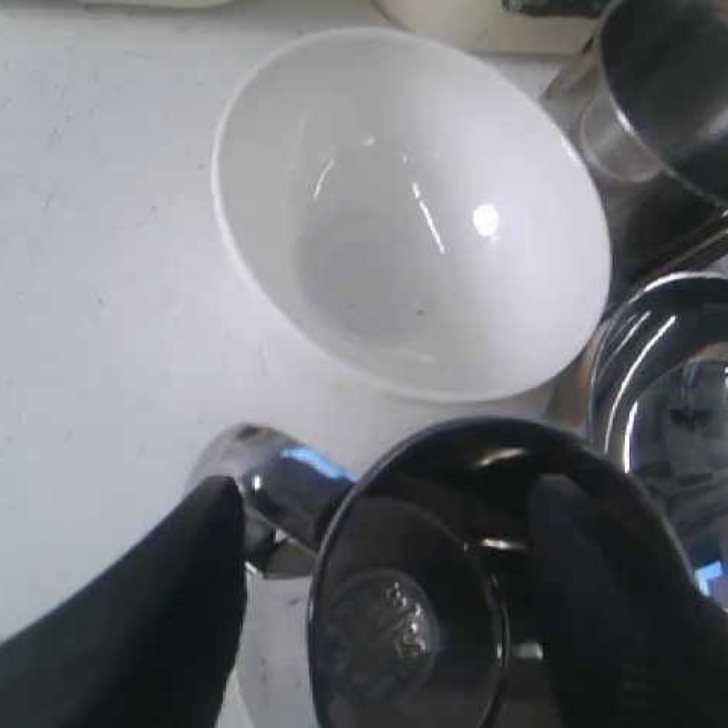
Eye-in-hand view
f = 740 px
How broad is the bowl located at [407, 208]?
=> 4.4 inches
